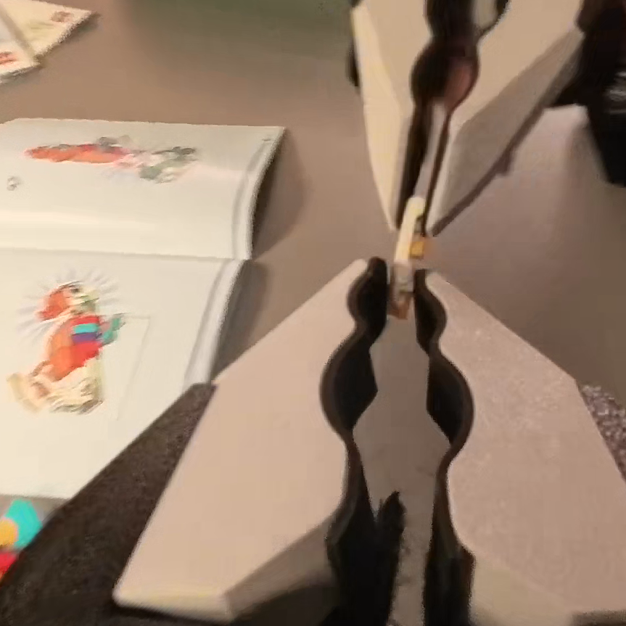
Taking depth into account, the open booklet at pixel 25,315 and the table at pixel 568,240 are 0.27 metres apart.
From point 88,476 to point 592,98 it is 0.31 metres.
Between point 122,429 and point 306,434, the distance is 0.18 metres.
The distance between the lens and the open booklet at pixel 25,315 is 0.29 metres.
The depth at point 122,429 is 0.25 metres.
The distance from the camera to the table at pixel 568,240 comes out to 0.29 metres.
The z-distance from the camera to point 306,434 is 0.09 metres.
